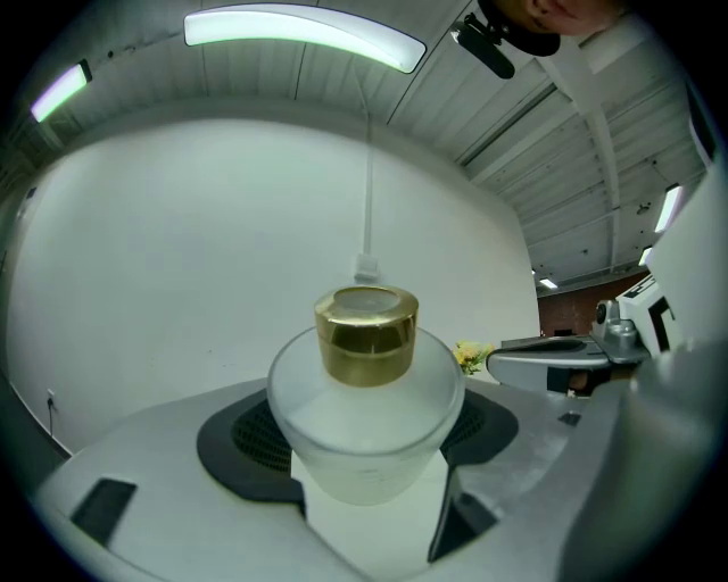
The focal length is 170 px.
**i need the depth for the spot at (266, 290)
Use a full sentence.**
Seen from the camera, the spot at (266, 290) lies at a depth of 526 mm.

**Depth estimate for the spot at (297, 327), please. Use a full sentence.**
The camera's distance to the spot at (297, 327) comes out to 541 mm.

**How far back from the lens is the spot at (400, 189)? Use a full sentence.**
In camera coordinates, the spot at (400, 189) has a depth of 855 mm.

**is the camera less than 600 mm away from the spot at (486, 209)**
No

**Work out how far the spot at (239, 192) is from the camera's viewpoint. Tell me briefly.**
The camera depth at the spot at (239, 192) is 540 mm.

